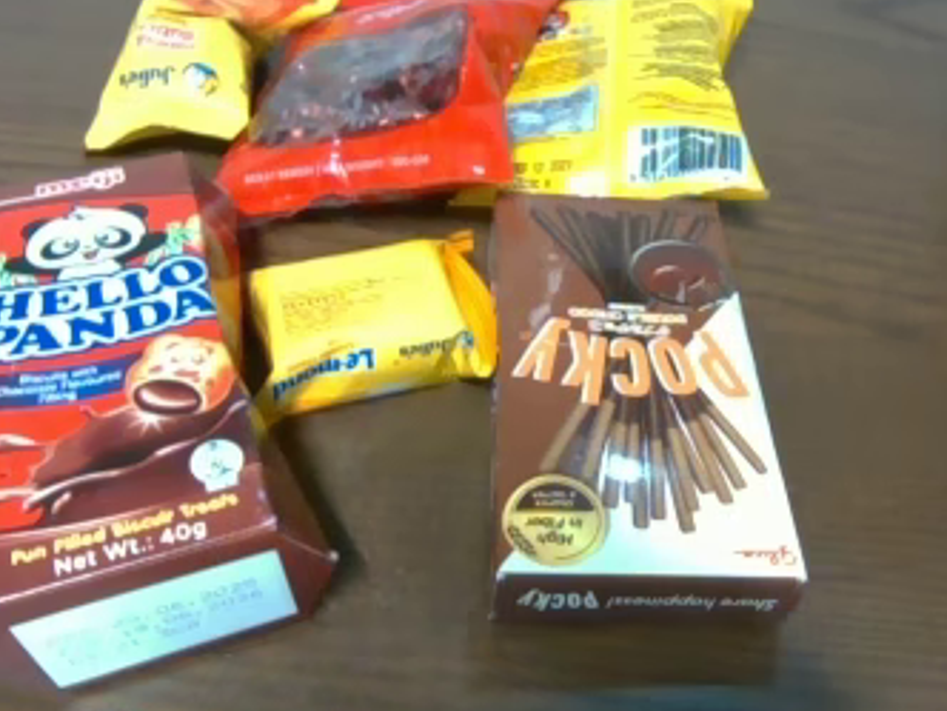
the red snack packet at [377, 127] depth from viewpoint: 308 mm
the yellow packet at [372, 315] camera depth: 266 mm
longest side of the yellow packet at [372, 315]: 66 mm
